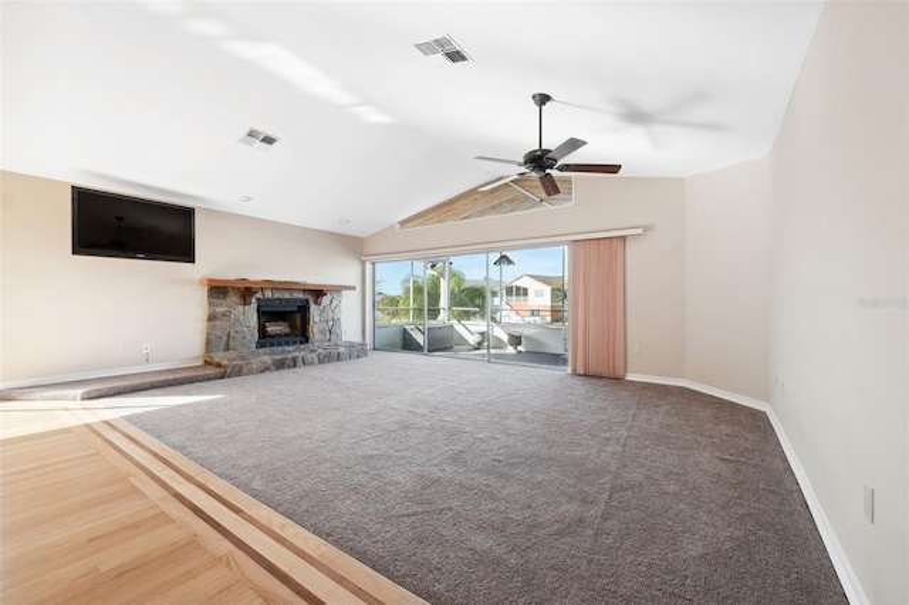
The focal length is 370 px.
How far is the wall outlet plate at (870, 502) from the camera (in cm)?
140.6
